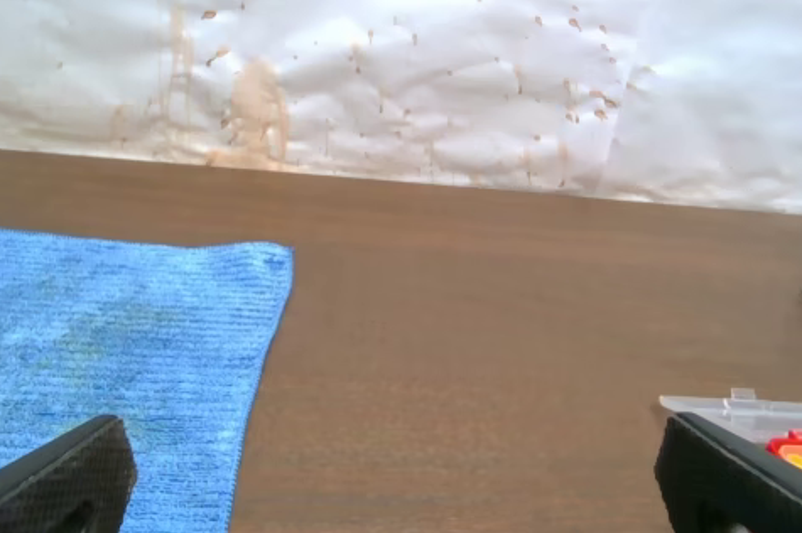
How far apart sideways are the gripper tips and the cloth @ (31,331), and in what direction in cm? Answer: left 24.2 centimetres
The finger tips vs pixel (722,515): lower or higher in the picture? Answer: higher
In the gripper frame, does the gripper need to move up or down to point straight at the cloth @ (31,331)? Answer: down
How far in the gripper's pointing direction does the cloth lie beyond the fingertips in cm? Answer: about 20.6 centimetres
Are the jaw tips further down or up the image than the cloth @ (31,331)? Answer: down
